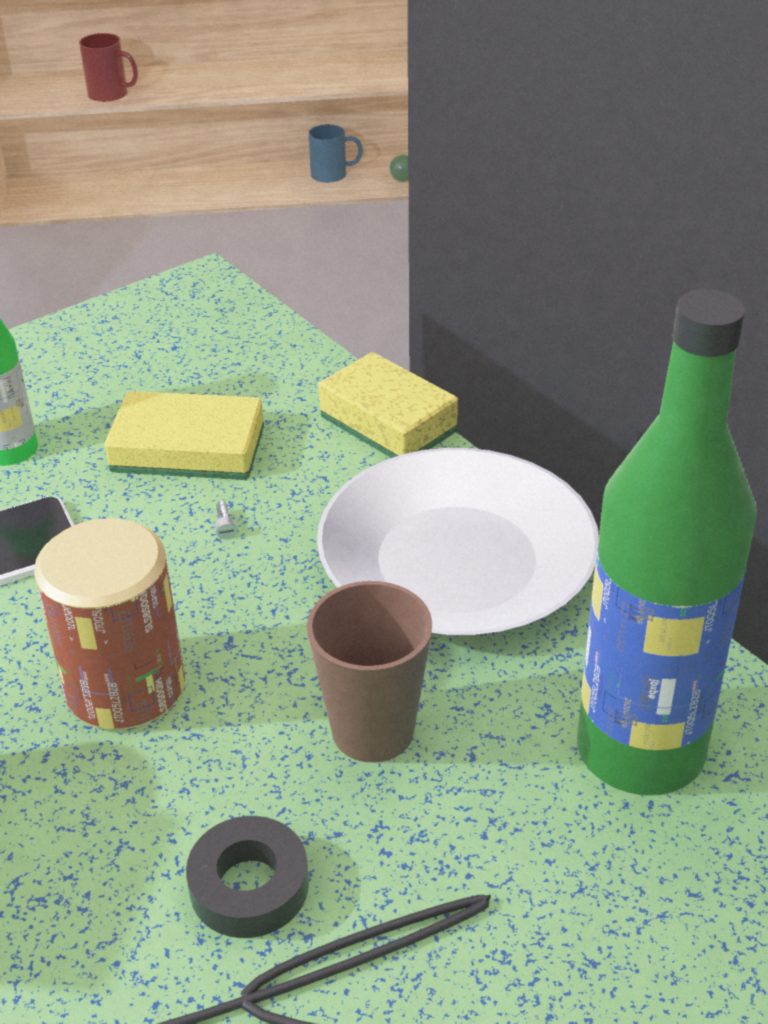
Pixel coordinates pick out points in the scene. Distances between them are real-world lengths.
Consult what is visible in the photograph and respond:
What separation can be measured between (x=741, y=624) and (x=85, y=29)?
6.878 ft

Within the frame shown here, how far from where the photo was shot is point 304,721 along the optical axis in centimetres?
83.9

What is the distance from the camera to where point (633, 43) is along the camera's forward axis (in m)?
1.063

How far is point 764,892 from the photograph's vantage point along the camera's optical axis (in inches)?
29.26

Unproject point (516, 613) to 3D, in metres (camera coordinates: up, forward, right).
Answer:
(-0.065, 0.886, 0.084)

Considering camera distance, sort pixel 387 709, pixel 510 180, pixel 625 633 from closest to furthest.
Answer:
pixel 625 633, pixel 387 709, pixel 510 180

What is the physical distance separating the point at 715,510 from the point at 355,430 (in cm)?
42.6

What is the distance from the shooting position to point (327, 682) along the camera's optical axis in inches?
30.46

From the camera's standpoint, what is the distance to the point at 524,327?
132.6 cm

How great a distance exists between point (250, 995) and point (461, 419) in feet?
2.859

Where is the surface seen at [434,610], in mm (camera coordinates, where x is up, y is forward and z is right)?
(-64, 904, 33)

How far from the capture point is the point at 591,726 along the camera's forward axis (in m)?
0.787

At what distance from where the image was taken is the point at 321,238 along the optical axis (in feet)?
9.147

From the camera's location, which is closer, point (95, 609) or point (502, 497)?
point (95, 609)

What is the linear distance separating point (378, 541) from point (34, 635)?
0.236 meters

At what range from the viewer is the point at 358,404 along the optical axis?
1.030 m

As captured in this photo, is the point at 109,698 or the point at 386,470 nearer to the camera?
the point at 109,698

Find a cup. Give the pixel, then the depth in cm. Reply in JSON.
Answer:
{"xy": [370, 637], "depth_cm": 82.0}
